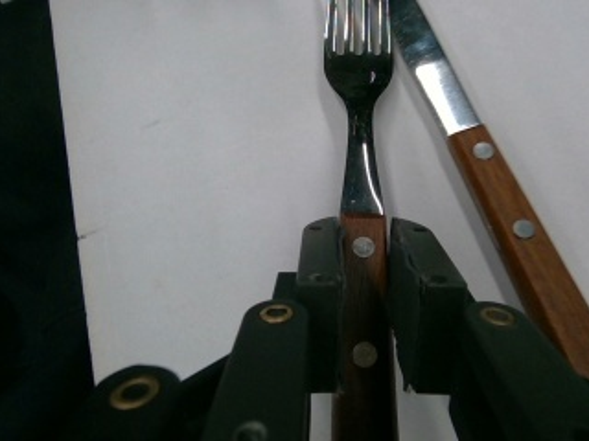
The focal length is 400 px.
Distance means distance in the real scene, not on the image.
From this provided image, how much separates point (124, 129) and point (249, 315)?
104 mm

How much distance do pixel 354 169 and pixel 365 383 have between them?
0.172ft

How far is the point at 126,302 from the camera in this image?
125 mm

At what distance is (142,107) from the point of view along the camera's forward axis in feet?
0.482

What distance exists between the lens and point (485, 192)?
0.383 ft

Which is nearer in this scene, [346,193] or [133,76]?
[346,193]

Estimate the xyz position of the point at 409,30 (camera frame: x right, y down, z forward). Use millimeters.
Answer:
(43, -71, 145)

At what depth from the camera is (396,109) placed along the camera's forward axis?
0.138 meters

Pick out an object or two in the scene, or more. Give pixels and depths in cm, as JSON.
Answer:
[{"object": "fork", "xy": [358, 83], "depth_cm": 12.7}]

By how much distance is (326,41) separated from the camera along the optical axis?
135 millimetres

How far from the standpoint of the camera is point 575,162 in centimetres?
12.7

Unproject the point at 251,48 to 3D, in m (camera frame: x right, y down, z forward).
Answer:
(-0.016, -0.064, 0.151)

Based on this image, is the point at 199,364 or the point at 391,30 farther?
the point at 391,30

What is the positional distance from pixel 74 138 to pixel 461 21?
5.85 inches

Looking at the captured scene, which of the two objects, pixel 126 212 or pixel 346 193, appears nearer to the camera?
pixel 346 193

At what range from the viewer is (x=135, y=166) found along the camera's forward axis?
0.458 feet

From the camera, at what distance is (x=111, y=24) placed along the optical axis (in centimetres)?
16.0

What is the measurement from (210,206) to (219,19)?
77mm
